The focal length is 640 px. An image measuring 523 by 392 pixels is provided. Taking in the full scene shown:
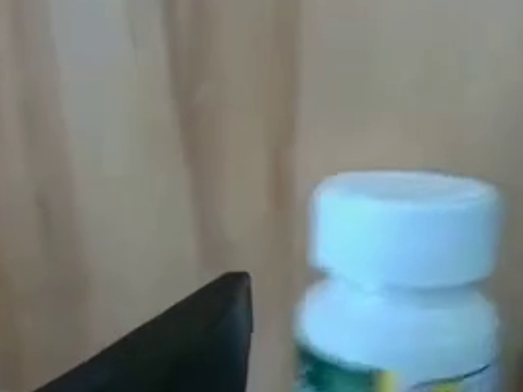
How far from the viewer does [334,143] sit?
174 millimetres

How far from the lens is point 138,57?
0.167 meters

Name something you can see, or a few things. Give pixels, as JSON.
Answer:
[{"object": "big white bottle", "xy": [397, 345]}]

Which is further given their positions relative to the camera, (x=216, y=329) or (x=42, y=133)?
(x=42, y=133)

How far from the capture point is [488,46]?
0.543 ft

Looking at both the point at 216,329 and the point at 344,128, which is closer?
the point at 216,329

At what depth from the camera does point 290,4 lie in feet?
0.533

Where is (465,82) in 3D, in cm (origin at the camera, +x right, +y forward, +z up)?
(5.6, 16.9, 3.1)

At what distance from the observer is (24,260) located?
184mm

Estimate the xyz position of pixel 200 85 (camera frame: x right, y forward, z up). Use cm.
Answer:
(-1.5, 16.9, 2.9)

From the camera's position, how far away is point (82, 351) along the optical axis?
19.3cm

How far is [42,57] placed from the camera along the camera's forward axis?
0.167 m

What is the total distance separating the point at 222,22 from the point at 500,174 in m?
0.088

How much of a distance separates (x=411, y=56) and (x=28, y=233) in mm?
114

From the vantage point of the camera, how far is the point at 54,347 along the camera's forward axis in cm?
19.2

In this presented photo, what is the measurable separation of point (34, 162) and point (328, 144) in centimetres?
7.7

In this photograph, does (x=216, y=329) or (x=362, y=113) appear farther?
(x=362, y=113)

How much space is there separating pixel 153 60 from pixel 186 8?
16mm
